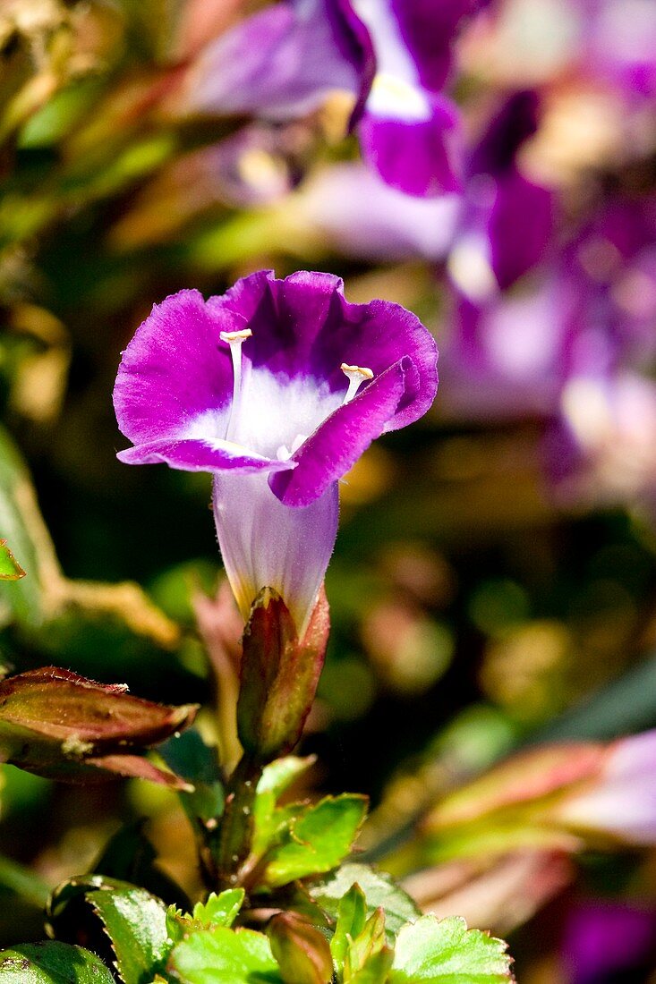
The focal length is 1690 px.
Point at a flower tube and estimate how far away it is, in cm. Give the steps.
Position in the image: (271, 413)
Endpoints: (244, 617), (297, 275)
Size in pixels = sqrt((297 - 244)^2 + (617 - 275)^2) = 346 px
Actual size ≈ 2.9 cm
Distance = focal length * actual size / size in pixels = 1690 * 2.9 / 346 = 14.2 cm
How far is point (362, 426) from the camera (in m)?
0.132
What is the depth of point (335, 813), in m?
0.147
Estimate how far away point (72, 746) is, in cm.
13.5
